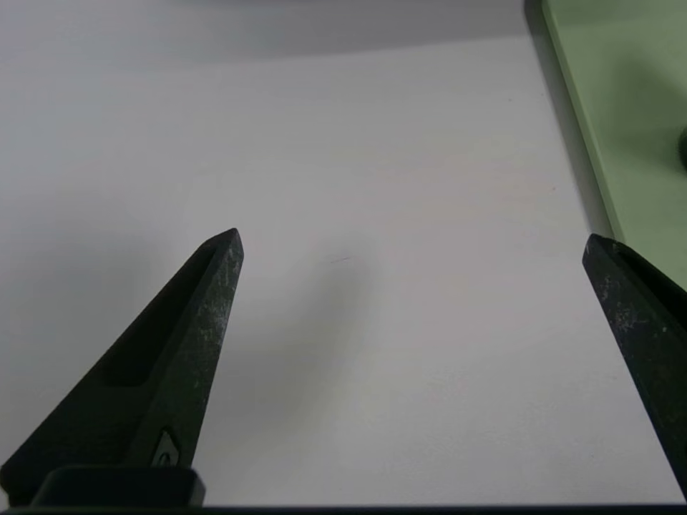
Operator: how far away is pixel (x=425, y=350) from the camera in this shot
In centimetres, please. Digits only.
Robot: 22.8
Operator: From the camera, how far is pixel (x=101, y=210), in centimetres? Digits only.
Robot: 25.2
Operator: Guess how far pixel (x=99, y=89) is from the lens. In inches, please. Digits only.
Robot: 10.7
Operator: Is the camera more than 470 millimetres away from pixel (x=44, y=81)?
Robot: no
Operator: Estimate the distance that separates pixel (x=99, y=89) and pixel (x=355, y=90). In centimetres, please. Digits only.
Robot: 14.6
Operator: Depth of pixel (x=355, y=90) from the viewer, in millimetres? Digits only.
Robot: 272
